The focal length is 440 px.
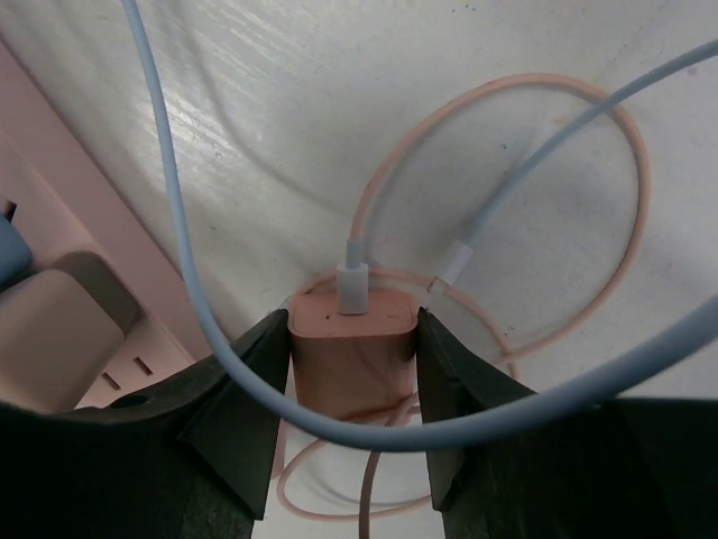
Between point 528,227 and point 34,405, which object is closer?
point 34,405

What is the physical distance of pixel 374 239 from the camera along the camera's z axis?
154 millimetres

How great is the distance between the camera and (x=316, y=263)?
157mm

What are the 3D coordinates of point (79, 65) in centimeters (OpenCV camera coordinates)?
(-8.4, -5.8, 12.6)

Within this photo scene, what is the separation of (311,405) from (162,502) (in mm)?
76

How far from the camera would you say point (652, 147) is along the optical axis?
14.5cm

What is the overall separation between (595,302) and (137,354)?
16.4cm

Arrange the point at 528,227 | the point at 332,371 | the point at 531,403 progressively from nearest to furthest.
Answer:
the point at 531,403
the point at 332,371
the point at 528,227

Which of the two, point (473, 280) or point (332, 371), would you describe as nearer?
point (332, 371)

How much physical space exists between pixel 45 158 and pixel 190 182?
3.9 centimetres

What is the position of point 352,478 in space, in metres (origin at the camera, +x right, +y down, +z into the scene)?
(-0.007, 0.100, 0.206)

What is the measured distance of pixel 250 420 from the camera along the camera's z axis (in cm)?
10.0

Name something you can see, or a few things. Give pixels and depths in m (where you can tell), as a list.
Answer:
- light blue cable (181, 224)
- peach plug (353, 337): 0.126 m
- white connector (353, 288): 0.134 m

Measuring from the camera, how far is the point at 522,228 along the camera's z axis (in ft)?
0.509

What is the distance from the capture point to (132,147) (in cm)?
13.7

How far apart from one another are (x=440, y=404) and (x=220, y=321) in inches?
3.98

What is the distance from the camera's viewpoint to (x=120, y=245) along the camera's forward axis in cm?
12.9

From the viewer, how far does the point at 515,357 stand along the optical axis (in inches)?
7.04
